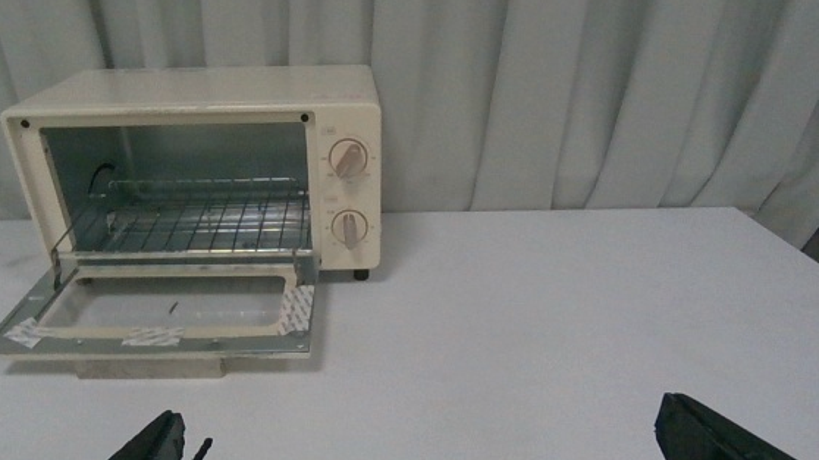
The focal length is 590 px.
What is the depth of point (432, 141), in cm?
74.8
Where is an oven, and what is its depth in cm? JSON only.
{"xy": [194, 194], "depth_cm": 76.9}
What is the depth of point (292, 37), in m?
0.669
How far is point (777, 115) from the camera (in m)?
0.727
